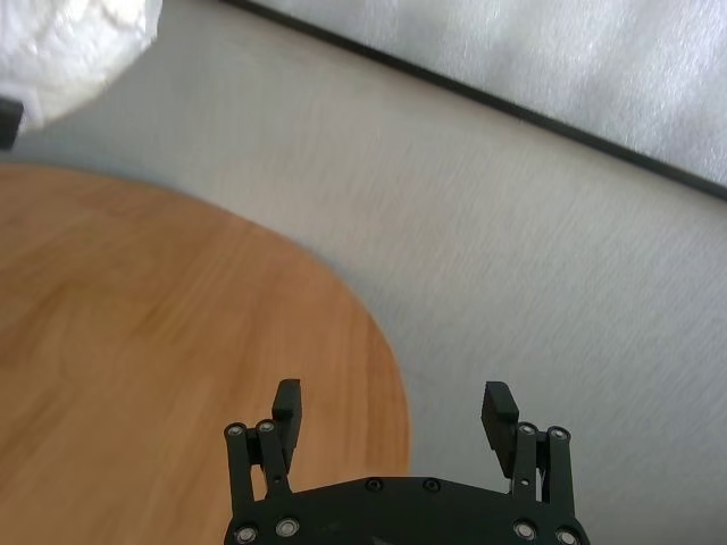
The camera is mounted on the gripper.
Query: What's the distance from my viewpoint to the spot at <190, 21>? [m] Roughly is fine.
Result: 0.52 m.
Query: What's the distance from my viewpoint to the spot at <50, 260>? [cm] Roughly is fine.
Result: 40 cm.
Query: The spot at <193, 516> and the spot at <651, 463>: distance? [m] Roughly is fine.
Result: 0.59 m.
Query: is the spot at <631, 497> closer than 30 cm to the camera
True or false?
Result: False.
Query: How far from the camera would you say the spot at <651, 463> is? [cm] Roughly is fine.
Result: 58 cm.
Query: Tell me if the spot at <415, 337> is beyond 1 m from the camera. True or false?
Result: False.
